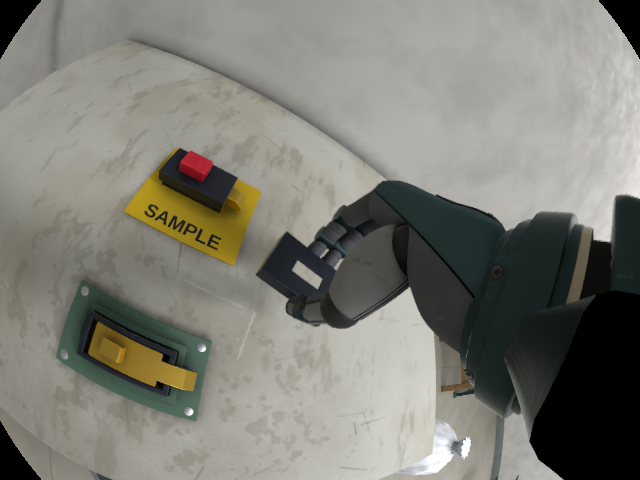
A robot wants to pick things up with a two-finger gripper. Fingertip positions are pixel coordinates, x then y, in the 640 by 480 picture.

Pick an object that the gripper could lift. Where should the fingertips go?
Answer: [[120, 403], [145, 304]]

